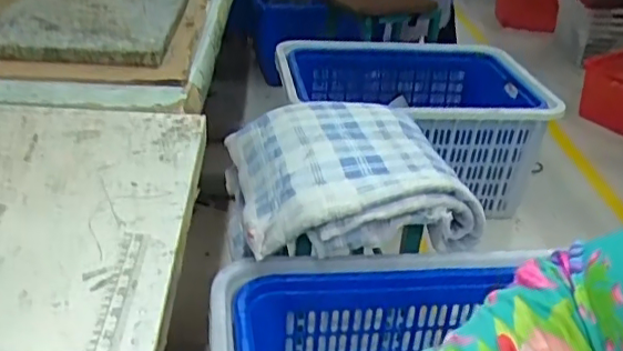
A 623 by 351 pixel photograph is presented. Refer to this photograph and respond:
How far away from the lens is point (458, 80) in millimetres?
2345

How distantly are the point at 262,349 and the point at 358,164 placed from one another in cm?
38.4

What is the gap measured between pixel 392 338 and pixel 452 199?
29.1 cm

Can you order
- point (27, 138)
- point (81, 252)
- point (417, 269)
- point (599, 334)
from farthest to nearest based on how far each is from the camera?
point (417, 269), point (27, 138), point (81, 252), point (599, 334)

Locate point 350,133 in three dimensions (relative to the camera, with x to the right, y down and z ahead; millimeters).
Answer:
(82, -86, 1321)

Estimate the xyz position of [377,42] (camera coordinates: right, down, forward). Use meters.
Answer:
(0.238, -0.478, 2.297)

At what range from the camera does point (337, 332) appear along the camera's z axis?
1.20 metres

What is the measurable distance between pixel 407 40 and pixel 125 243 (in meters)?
1.97

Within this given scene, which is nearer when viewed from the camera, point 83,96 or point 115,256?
point 115,256

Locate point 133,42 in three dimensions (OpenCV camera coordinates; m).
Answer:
(-0.274, -0.204, 0.980)

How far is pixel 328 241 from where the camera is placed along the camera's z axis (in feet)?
3.60

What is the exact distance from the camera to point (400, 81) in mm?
2291

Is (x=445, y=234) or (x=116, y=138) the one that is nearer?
(x=116, y=138)

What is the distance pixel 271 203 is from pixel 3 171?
1.736 feet

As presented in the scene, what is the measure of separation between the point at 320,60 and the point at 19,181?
1.62 m

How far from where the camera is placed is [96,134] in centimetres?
76.9

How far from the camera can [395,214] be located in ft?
3.63

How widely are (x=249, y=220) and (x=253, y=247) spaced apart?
46 mm

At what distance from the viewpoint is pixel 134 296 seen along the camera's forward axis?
0.55m

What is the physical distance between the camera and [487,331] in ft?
1.00

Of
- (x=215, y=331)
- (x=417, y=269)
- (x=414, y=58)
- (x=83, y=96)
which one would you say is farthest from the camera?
(x=414, y=58)

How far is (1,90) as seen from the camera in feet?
2.80

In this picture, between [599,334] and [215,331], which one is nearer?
[599,334]
